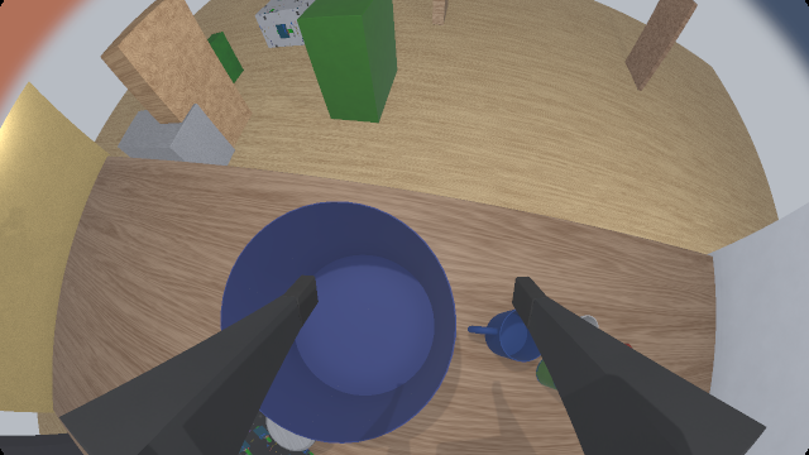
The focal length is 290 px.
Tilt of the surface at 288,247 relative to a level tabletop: 89 deg
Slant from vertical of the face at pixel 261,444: 0 deg
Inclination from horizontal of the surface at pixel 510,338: 0 deg
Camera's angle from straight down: 20 deg
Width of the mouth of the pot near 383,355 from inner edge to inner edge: 10 inches
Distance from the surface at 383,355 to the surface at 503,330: 8 inches
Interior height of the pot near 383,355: 8 inches
